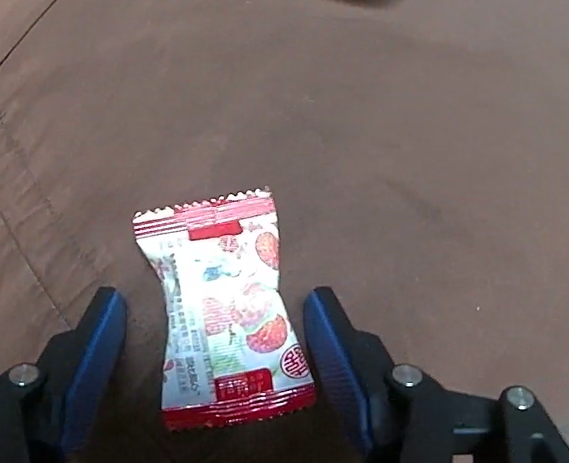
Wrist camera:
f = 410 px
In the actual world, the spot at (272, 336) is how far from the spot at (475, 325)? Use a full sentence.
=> The actual distance between the spot at (272, 336) and the spot at (475, 325) is close to 7.6 centimeters.
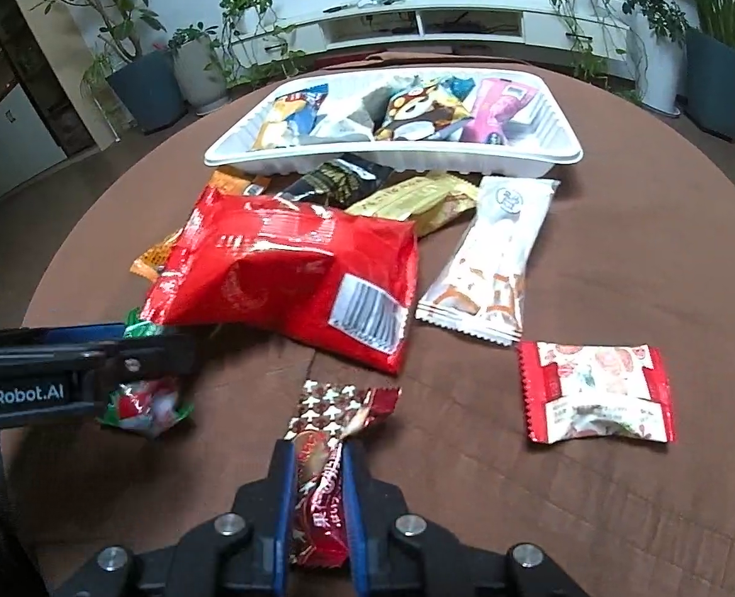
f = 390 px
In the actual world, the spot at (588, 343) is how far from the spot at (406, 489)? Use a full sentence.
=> The actual distance between the spot at (588, 343) and the spot at (406, 489) is close to 10.8 centimeters.
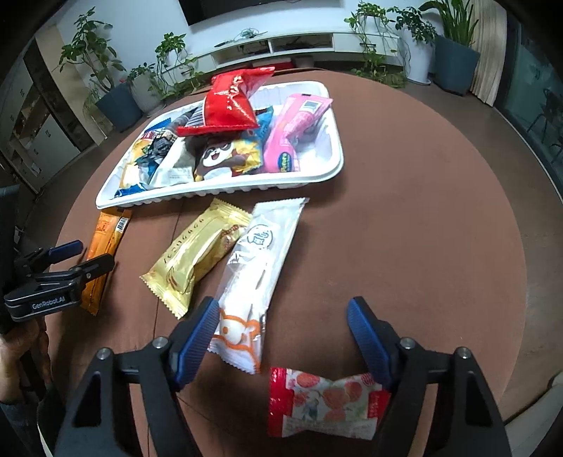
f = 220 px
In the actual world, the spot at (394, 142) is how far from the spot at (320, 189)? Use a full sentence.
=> The actual distance between the spot at (394, 142) and the spot at (320, 189) is close to 10.5 centimeters.
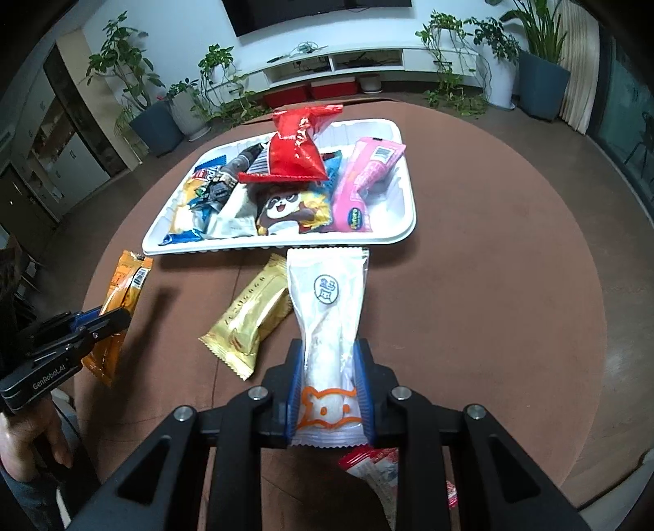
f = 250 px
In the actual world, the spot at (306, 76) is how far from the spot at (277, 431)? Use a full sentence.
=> The actual distance between the spot at (306, 76) and the spot at (277, 431) is close to 204.7 centimeters.
